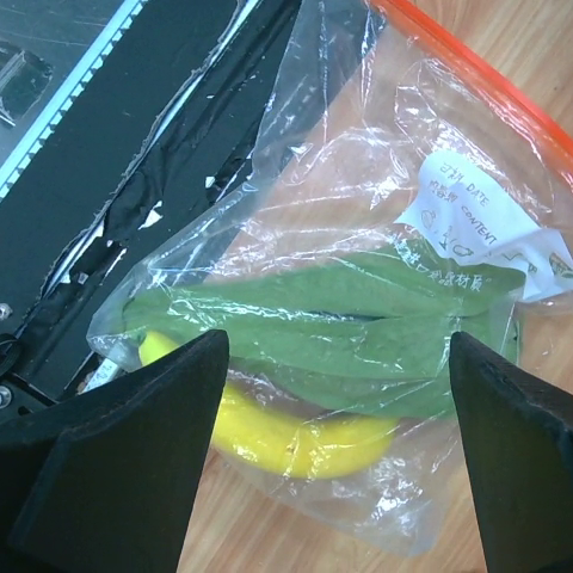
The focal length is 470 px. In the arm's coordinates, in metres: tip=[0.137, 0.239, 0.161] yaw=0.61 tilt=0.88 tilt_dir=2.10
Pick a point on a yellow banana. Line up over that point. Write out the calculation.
Yellow banana: at (290, 447)
Spot straight below the gripper: (326, 322)
Offset right in the picture ≈ -0.018 m
Offset up in the picture ≈ -0.066 m
Picture right, in the arm's axes = (cos(yaw), sin(yaw)) = (cos(0.61), sin(0.61)) = (0.820, 0.573)
Picture up, in the arm's axes = (-sin(yaw), cos(yaw)) = (-0.573, 0.820)
Move = offset right × picture right + offset up × picture up = -0.018 × (0.820, 0.573) + (-0.066) × (-0.573, 0.820) = (0.023, -0.064) m
Goal = tip + move = (0.137, 0.239) + (0.023, -0.064) = (0.160, 0.175) m
Length of the move = √(0.023² + (-0.064)²) = 0.068 m
Already lined up (within 0.02 m)? 0.068 ≥ 0.02, so no
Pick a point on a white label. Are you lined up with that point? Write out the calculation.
White label: at (462, 211)
Spot straight below the gripper: (326, 322)
Offset right in the picture ≈ 0.067 m
Offset up in the picture ≈ 0.056 m
Picture right, in the arm's axes = (cos(yaw), sin(yaw)) = (cos(0.61), sin(0.61)) = (0.820, 0.573)
Picture up, in the arm's axes = (-sin(yaw), cos(yaw)) = (-0.573, 0.820)
Move = offset right × picture right + offset up × picture up = 0.067 × (0.820, 0.573) + 0.056 × (-0.573, 0.820) = (0.023, 0.084) m
Goal = tip + move = (0.137, 0.239) + (0.023, 0.084) = (0.160, 0.323) m
Length of the move = √(0.023² + 0.084²) = 0.087 m
Lined up (within 0.02 m)? 0.087 ≥ 0.02, so no
